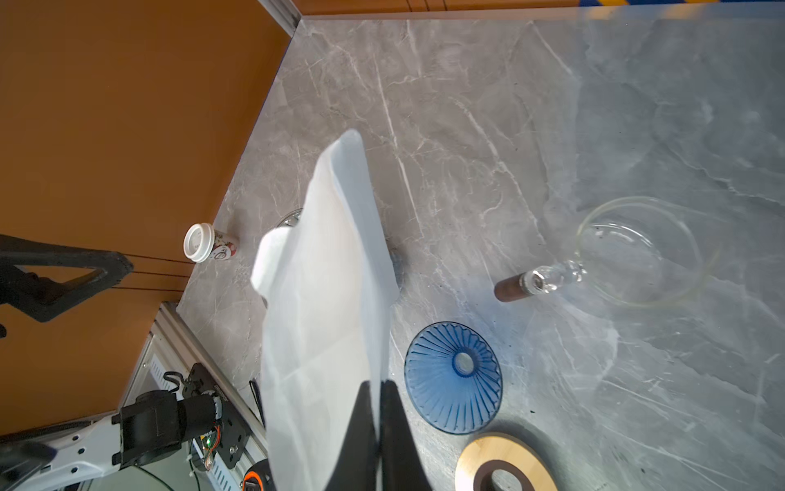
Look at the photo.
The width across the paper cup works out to 2.5 in.
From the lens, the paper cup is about 20.3 in away.
